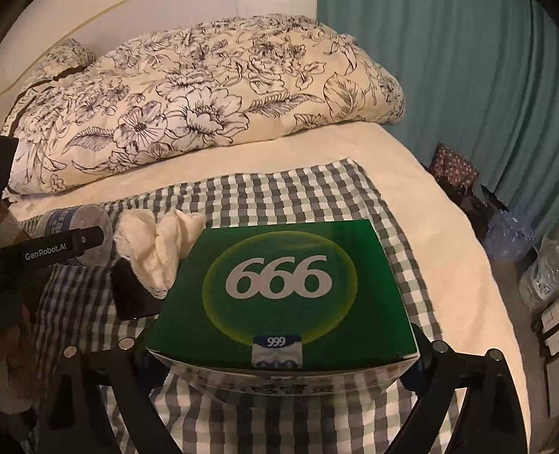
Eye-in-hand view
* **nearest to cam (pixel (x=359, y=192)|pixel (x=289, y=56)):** pixel (x=359, y=192)
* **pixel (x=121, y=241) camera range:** 13.1 centimeters
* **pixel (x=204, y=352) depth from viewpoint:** 6.7 centimeters
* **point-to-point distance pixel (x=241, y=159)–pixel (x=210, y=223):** 14.6 centimeters
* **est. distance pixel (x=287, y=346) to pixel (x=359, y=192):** 20.8 centimeters
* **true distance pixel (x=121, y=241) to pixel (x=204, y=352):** 11.0 centimeters
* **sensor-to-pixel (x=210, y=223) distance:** 23.0 centimeters
